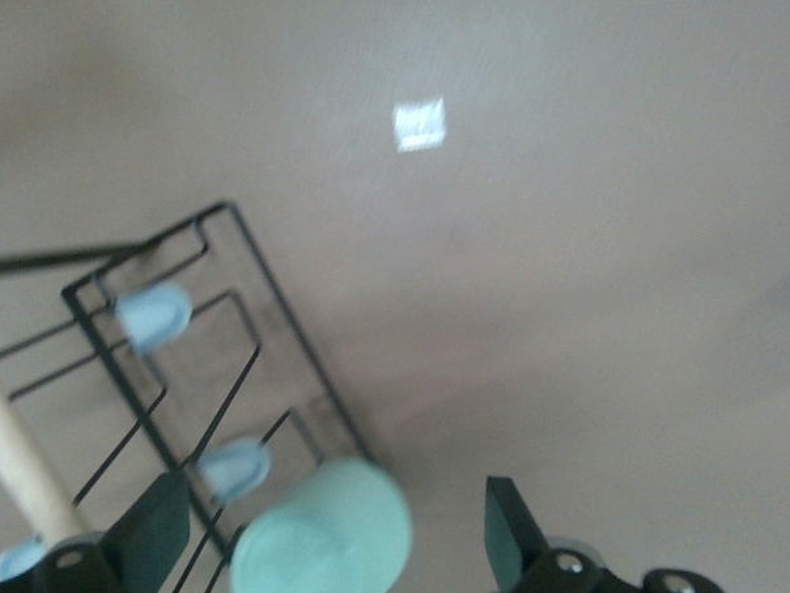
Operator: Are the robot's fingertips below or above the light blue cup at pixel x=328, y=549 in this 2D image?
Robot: Above.
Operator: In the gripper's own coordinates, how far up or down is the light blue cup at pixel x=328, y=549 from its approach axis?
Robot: 4.8 cm down.
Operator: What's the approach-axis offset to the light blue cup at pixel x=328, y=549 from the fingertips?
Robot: 4.1 cm.
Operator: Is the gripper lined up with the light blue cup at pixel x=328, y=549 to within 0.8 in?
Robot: No.
